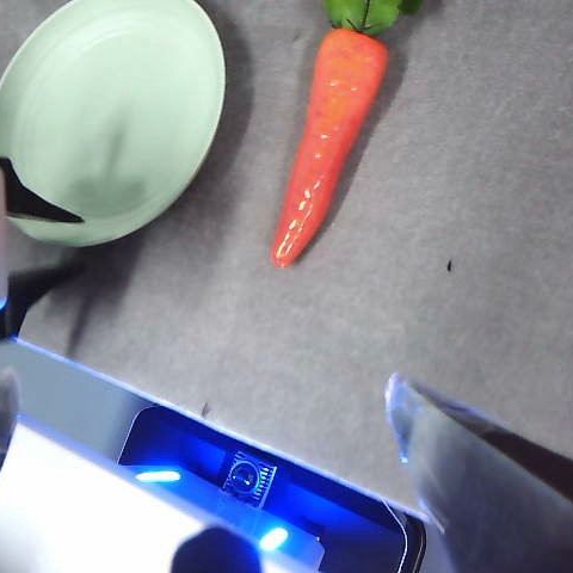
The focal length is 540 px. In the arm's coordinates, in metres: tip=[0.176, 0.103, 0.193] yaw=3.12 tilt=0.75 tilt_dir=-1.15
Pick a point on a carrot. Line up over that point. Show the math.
Carrot: at (328, 130)
Going straight down, the gripper lands at: (327, 421)
Offset right in the picture ~ 0.016 m
Offset up in the picture ~ 0.158 m
Picture right, in the arm's axes = (cos(yaw), sin(yaw)) = (cos(3.12), sin(3.12)) = (-1.000, 0.022)
Picture up, in the arm's axes = (-sin(yaw), cos(yaw)) = (-0.022, -1.000)
Move = offset right * picture right + offset up * picture up = 0.016 * (-1.000, 0.022) + 0.158 * (-0.022, -1.000) = (-0.019, -0.158) m
New position = tip + move = (0.176, 0.103) + (-0.019, -0.158) = (0.157, -0.055) m
Distance to move = sqrt((-0.019)**2 + (-0.158)**2) = 0.159 m
Lined up already (within 0.02 m)? 0.159 >= 0.02, so no
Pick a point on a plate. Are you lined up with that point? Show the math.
Plate: at (116, 109)
Going straight down, the gripper lands at: (327, 421)
Offset right in the picture ~ -0.146 m
Offset up in the picture ~ 0.232 m
Picture right, in the arm's axes = (cos(yaw), sin(yaw)) = (cos(3.12), sin(3.12)) = (-1.000, 0.022)
Picture up, in the arm's axes = (-sin(yaw), cos(yaw)) = (-0.022, -1.000)
Move = offset right * picture right + offset up * picture up = -0.146 * (-1.000, 0.022) + 0.232 * (-0.022, -1.000) = (0.141, -0.235) m
New position = tip + move = (0.176, 0.103) + (0.141, -0.235) = (0.317, -0.132) m
Distance to move = sqrt(0.141**2 + (-0.235)**2) = 0.274 m
Lined up (within 0.02 m)? 0.274 >= 0.02, so no
